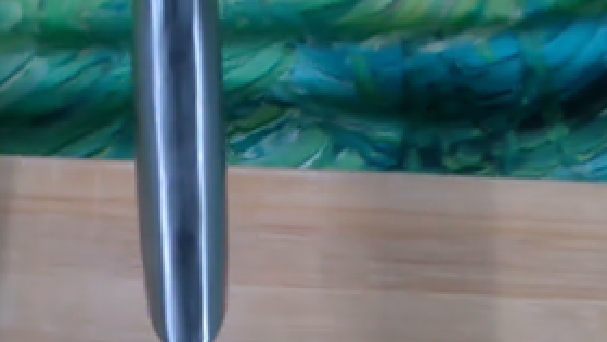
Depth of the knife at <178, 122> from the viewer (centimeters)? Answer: 16.7 centimeters
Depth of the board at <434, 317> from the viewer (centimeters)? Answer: 31.8 centimeters
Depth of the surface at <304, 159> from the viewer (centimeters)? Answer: 33.3 centimeters
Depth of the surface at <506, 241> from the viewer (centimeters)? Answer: 32.5 centimeters
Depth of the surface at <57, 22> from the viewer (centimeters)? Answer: 33.6 centimeters
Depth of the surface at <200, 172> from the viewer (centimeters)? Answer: 16.8 centimeters
